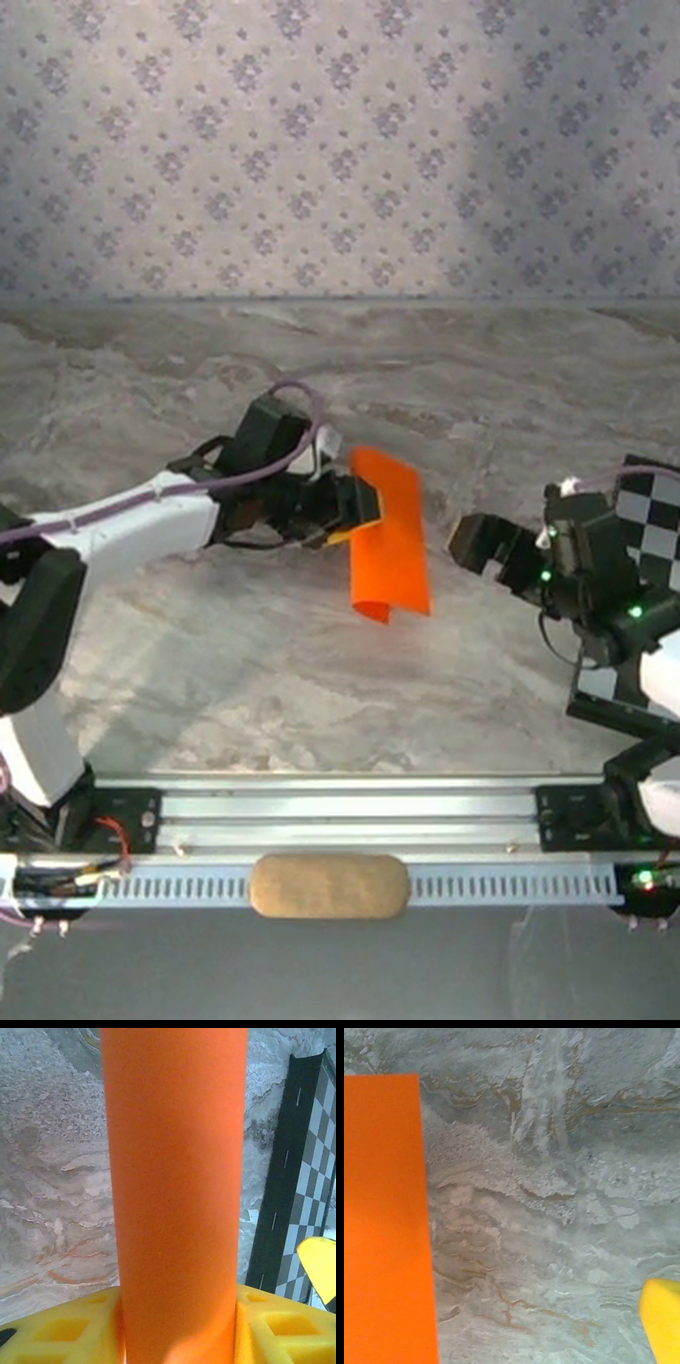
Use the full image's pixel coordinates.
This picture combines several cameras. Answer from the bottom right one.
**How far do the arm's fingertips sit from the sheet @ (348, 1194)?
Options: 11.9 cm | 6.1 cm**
11.9 cm

